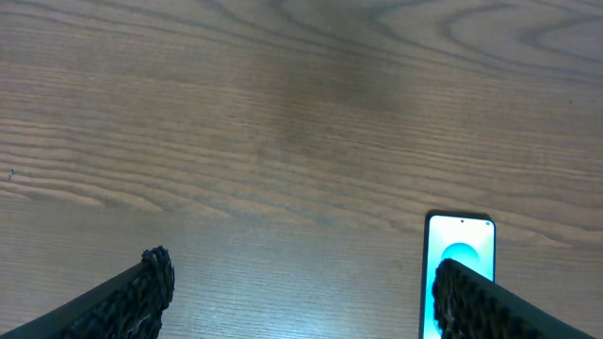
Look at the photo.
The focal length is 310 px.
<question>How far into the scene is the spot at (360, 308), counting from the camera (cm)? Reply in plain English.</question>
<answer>From where the picture was taken, the spot at (360, 308) is about 31.8 centimeters away.</answer>
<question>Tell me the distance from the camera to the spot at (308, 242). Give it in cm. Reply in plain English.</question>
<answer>Looking through the camera, the spot at (308, 242) is about 32.4 centimeters away.</answer>
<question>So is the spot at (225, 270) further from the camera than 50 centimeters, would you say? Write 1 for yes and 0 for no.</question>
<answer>0</answer>
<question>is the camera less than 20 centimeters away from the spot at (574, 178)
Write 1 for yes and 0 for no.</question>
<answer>0</answer>
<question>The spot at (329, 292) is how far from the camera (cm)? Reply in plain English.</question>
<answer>In camera coordinates, the spot at (329, 292) has a depth of 31.9 centimeters.</answer>
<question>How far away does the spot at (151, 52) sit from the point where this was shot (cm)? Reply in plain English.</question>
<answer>The z-distance from the camera to the spot at (151, 52) is 34.1 centimeters.</answer>
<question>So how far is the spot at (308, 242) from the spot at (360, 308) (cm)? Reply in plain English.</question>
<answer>Measured point to point, the spot at (308, 242) and the spot at (360, 308) are 8.7 centimeters apart.</answer>
